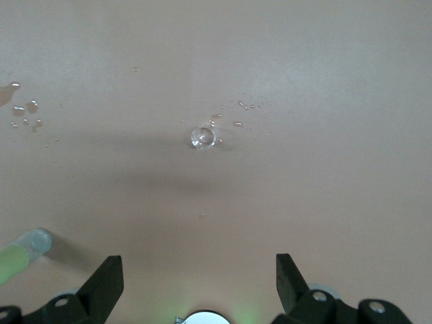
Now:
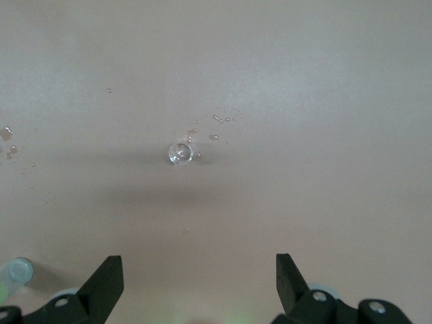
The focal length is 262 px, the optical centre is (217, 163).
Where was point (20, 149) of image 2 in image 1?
[45, 123]
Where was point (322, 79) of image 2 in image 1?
[355, 70]
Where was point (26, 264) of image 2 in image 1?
[46, 235]
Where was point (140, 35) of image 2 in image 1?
[169, 14]
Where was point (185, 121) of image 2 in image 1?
[209, 105]
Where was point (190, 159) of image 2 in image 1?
[212, 144]
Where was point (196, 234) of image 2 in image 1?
[212, 220]
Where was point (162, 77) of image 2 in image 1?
[189, 58]
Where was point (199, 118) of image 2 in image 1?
[224, 103]
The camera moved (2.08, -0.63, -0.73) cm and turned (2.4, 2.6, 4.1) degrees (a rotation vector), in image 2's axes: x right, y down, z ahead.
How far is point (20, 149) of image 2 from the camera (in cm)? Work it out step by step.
Match in image 1: (45, 123)
Lens distortion: small
Without the rotation = (45, 123) rotated by (-2.4, -2.6, -4.1) degrees = (26, 146)
Parallax in x = 26 - 20 = 6 px, too small to triangulate
Depth ≈ 62.8 cm
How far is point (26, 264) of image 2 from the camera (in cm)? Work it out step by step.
Match in image 1: (46, 235)
Lens distortion: small
Without the rotation = (46, 235) rotated by (-2.4, -2.6, -4.1) degrees = (32, 263)
Parallax in x = 32 - 26 = 6 px, too small to triangulate
Depth ≈ 66.8 cm
